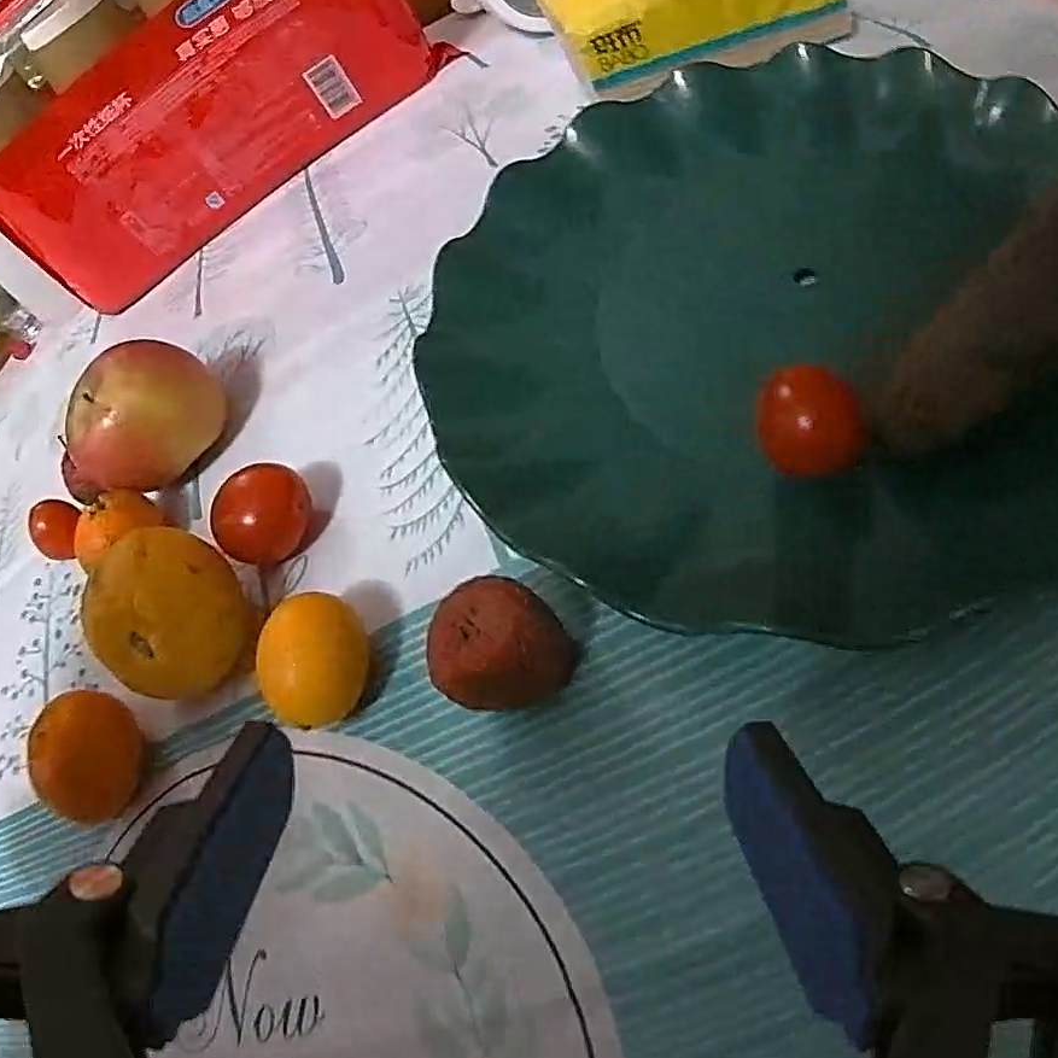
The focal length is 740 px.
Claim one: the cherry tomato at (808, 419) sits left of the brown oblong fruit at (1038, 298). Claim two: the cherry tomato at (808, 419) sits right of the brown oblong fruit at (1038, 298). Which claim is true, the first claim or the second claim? the first claim
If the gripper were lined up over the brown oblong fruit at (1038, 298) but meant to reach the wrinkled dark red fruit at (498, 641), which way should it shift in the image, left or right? left
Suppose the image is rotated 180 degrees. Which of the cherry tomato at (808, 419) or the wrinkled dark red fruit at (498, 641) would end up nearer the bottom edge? the cherry tomato
